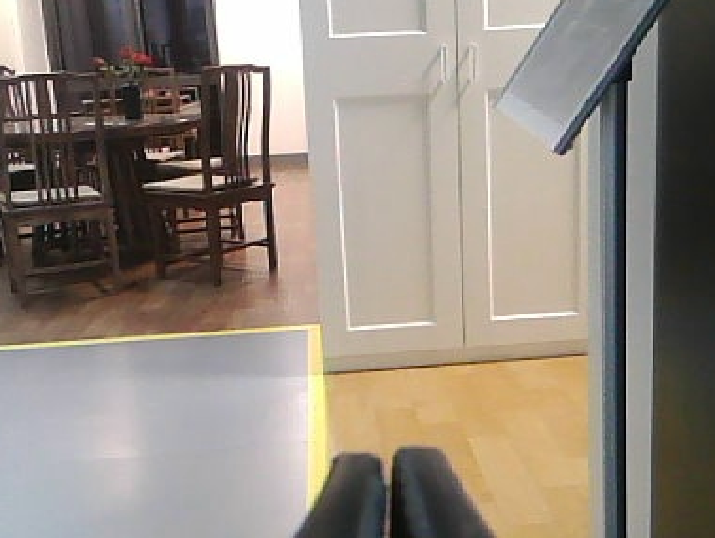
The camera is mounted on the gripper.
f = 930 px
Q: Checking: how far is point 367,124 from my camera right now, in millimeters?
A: The depth is 3156 millimeters.
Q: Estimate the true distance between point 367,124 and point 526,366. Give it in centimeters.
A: Roughly 99.0 centimeters in a straight line.
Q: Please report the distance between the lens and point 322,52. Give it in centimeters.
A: 310.1 centimeters, roughly.
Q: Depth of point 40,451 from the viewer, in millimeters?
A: Depth: 2742 millimeters.
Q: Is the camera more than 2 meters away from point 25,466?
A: yes
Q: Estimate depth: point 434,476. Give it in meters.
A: Estimated at 0.109 meters.
